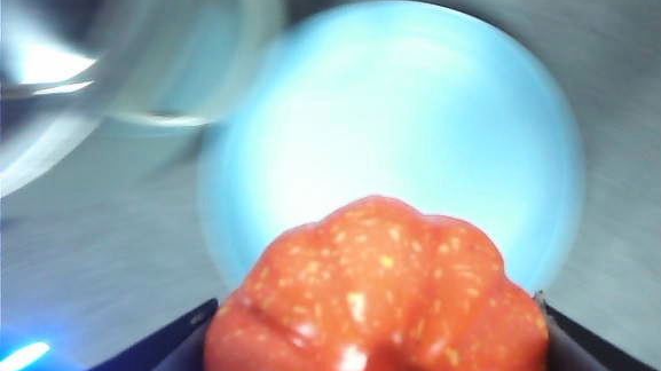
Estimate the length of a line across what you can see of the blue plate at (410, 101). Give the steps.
Physical span ≈ 21.2 cm
Edges: (210, 142), (580, 148)
Span in pixels = √((580 - 210)² + (148 - 142)²) = 370 px
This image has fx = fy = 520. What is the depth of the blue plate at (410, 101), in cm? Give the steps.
Distance from the camera = focal length × physical span / span in pixels = 520 × 21.2 / 370 = 29.8 cm
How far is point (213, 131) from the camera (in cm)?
30.7
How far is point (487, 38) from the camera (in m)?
0.277
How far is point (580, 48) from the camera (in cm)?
29.9
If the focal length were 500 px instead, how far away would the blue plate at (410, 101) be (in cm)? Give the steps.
Distance from the camera = focal length × physical span / span in pixels = 500 × 21.2 / 370 = 28.6 cm
